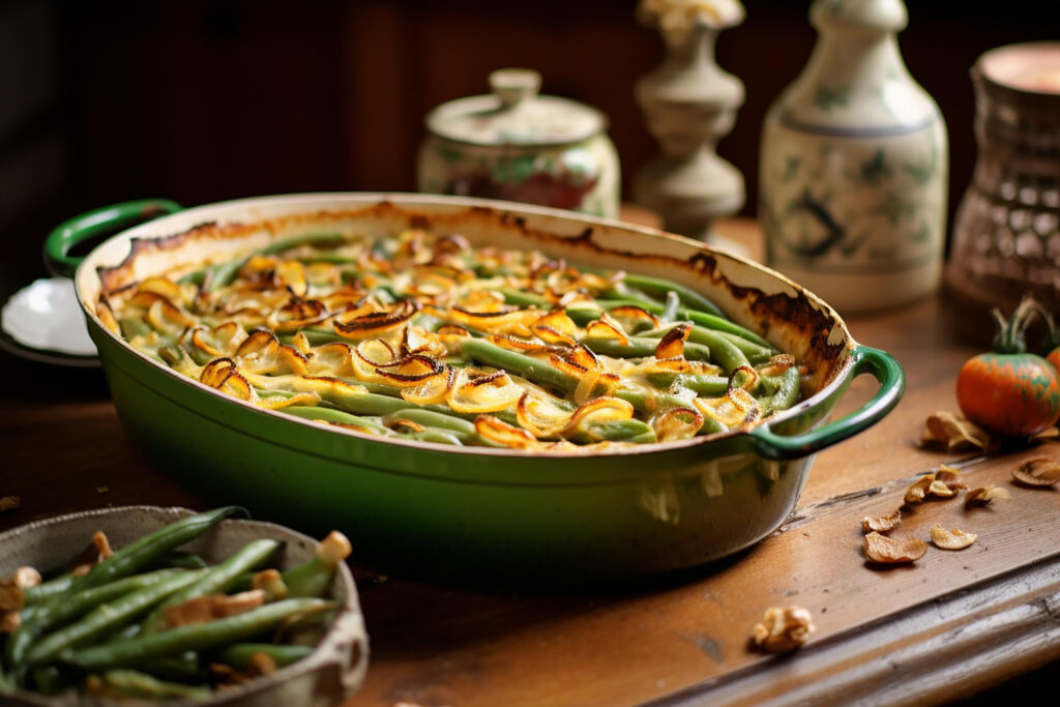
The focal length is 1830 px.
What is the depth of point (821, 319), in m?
0.802
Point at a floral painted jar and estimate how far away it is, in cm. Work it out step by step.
Position in the image: (521, 147)
Edge pixels: (430, 133), (618, 165)
Size in the image = √((618 − 430)² + (165 − 133)²) = 191 px
True size ≈ 10.7 cm
Depth = focal length × true size / size in the image = 1830 × 10.7 / 191 = 102.5 cm
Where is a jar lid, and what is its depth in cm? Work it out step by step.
Position in the image: (514, 116)
Edge pixels: (428, 116), (606, 118)
Size in the image = √((606 − 428)² + (118 − 116)²) = 178 px
True size ≈ 10.1 cm
Depth = focal length × true size / size in the image = 1830 × 10.1 / 178 = 103.8 cm
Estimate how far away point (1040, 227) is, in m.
0.934
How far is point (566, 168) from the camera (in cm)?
102.2
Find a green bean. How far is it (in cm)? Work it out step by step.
Position in the image: (193, 635)
Edge pixels: (63, 660), (333, 604)
Size in the image = √((333 − 63)² + (660 − 604)²) = 276 px
True size ≈ 9.5 cm
Depth = focal length × true size / size in the image = 1830 × 9.5 / 276 = 63.0 cm
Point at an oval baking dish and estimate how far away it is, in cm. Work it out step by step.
Position in the image: (479, 480)
Edge pixels: (97, 347), (880, 416)
Size in the image = √((880 − 97)² + (416 − 347)²) = 786 px
True size ≈ 30.6 cm
Depth = focal length × true size / size in the image = 1830 × 30.6 / 786 = 71.2 cm
